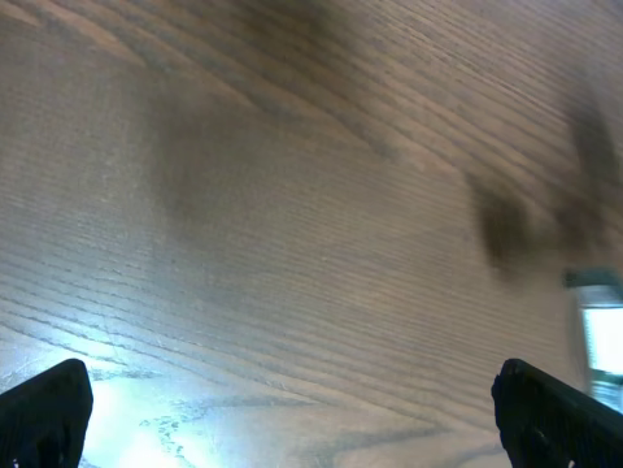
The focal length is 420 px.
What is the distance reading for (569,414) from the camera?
73 millimetres

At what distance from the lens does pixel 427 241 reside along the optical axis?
0.320 m

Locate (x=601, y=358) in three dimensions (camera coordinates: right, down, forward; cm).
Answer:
(14.7, 6.3, 22.0)

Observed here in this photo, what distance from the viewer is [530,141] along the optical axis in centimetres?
35.2

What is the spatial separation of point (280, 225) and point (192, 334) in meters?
0.090

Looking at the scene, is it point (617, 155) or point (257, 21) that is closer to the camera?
point (257, 21)

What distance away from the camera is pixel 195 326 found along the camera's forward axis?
263 mm

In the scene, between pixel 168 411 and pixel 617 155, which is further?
pixel 617 155

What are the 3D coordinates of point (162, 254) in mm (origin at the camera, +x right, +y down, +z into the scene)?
(-92, 12, 256)

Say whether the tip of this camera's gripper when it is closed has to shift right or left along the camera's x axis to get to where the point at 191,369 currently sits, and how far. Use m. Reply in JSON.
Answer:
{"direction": "left", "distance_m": 0.070}

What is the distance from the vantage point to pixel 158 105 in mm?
254

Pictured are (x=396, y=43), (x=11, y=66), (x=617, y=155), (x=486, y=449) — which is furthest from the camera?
(x=617, y=155)

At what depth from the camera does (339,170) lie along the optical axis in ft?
0.969

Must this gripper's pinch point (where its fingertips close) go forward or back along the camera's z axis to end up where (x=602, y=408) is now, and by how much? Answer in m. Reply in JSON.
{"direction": "back", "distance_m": 0.024}

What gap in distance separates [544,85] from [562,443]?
357 millimetres

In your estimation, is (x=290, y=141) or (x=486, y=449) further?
(x=486, y=449)

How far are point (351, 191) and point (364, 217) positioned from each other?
0.021m

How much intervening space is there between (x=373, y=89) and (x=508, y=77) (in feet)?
0.401

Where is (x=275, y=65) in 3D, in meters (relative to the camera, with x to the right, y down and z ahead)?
(-0.024, -0.112, 0.279)

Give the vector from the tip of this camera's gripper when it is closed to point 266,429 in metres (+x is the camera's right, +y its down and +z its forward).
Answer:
(-0.024, 0.097, 0.185)

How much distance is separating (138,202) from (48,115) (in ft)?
0.228

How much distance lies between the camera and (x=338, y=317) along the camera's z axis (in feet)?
0.973

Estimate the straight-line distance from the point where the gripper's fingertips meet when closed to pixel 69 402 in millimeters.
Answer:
45

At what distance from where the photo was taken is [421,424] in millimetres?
321

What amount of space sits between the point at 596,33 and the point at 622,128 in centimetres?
8.6

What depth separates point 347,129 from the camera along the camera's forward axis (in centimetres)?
29.7

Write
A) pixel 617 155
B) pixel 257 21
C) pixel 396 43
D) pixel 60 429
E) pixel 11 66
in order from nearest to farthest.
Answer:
pixel 60 429 → pixel 11 66 → pixel 257 21 → pixel 396 43 → pixel 617 155
